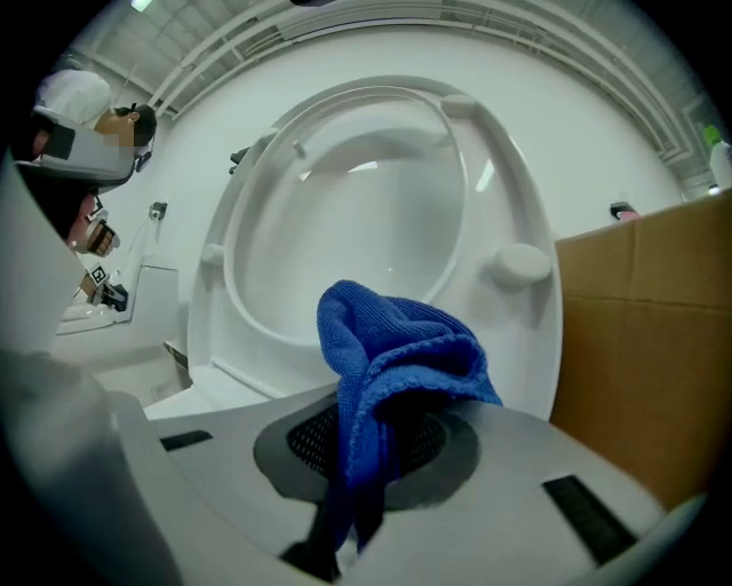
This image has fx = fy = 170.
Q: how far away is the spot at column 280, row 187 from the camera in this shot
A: 252 mm
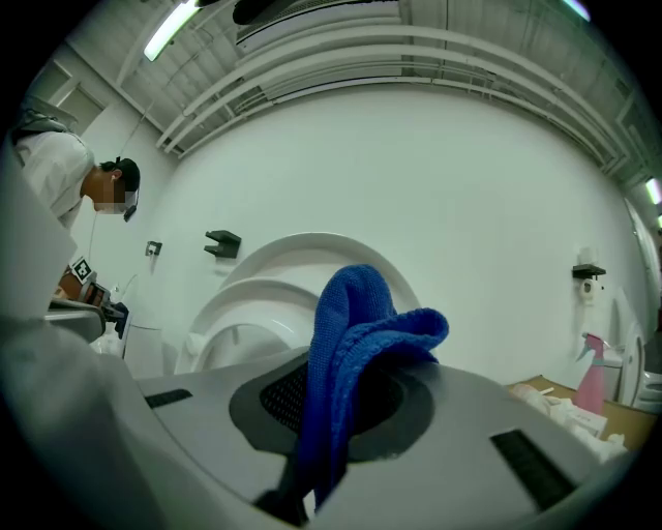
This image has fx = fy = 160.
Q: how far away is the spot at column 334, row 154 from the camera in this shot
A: 723 mm
